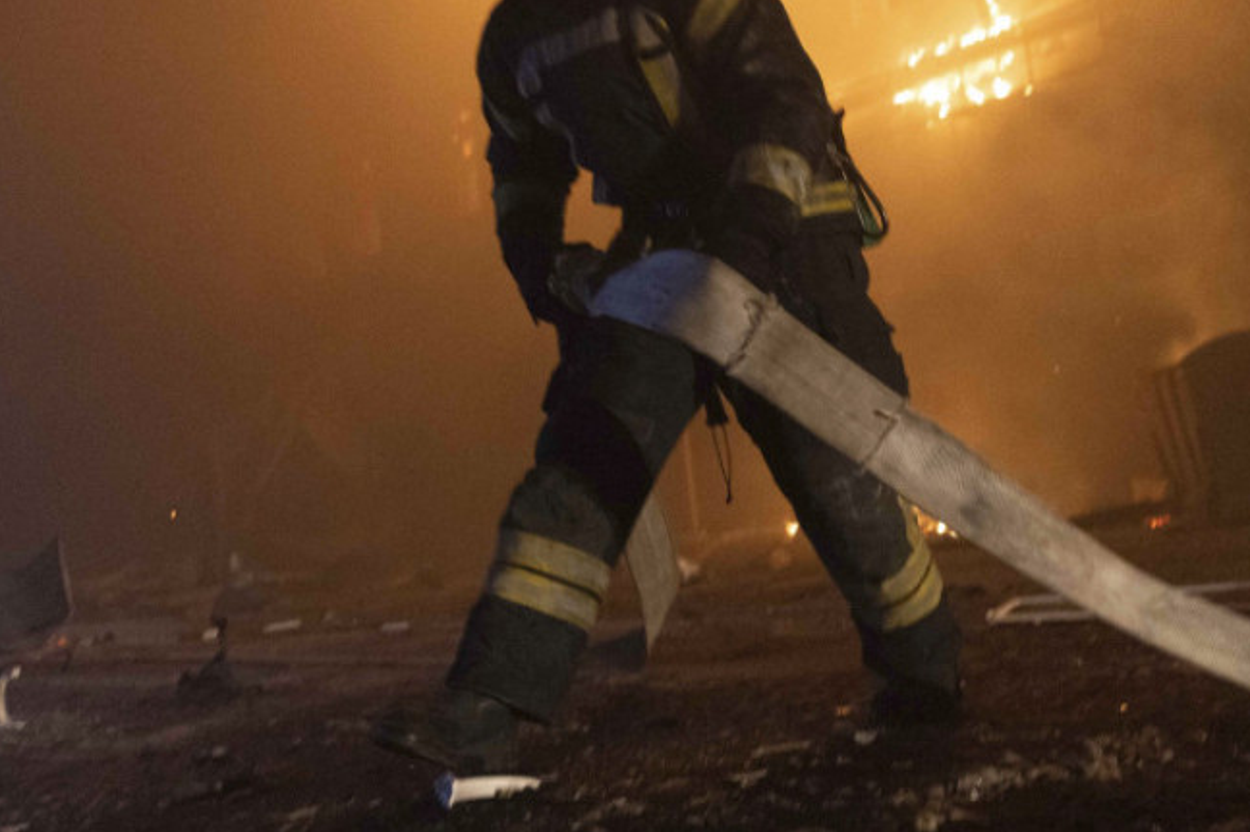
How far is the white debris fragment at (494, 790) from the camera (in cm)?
212.3
